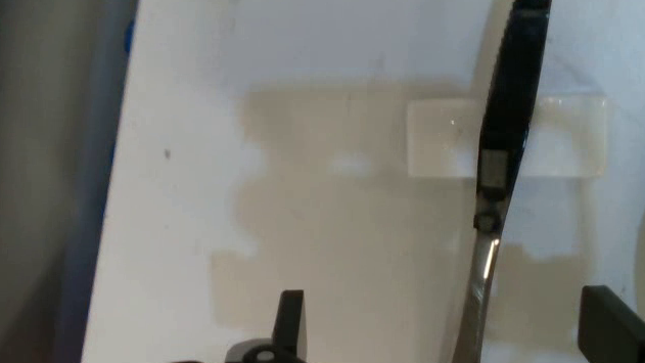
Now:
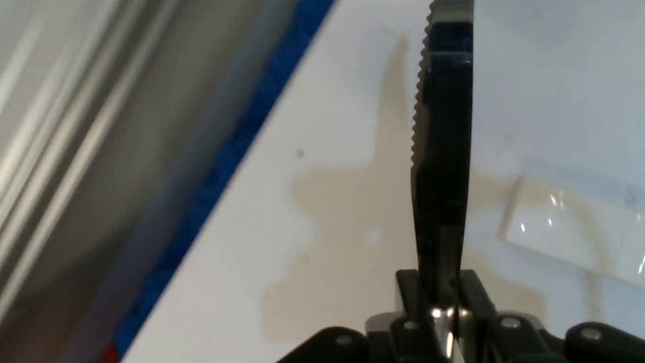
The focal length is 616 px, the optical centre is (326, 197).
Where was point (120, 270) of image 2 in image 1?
[69, 303]
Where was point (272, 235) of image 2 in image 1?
[173, 251]
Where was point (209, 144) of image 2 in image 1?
[103, 146]
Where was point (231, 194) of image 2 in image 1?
[112, 223]
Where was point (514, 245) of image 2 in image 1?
[426, 176]
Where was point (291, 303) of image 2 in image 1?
[221, 314]
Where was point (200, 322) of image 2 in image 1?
out of view
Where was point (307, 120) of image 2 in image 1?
[159, 114]
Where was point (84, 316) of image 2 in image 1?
[53, 360]
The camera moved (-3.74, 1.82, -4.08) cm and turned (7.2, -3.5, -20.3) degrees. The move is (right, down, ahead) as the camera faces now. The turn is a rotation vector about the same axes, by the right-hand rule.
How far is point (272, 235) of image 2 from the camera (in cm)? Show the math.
Match in image 1: (173, 251)
Lens distortion: small
Without the rotation = (173, 251) rotated by (-7.2, 3.5, 20.3) degrees = (187, 277)
Disparity in x = 187 - 272 = -85 px
Pixels from centre = 187 - 326 = -139 px
Depth = (focal length * move right - pixels from centre * move ahead) / disparity = (616 * (-3.74) - (-139) * (-4.08)) / (-85) = (-2303.84 - 567.12) / (-85) = -2870.96 / (-85) = 33.8 cm
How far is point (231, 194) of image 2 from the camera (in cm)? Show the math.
Match in image 1: (112, 223)
Lens distortion: small
Without the rotation = (112, 223) rotated by (-7.2, 3.5, 20.3) degrees = (142, 230)
Disparity in x = 142 - 231 = -89 px
Pixels from centre = 142 - 326 = -184 px
Depth = (focal length * move right - pixels from centre * move ahead) / disparity = (616 * (-3.74) - (-184) * (-4.08)) / (-89) = (-2303.84 - 750.72) / (-89) = -3054.56 / (-89) = 34.3 cm
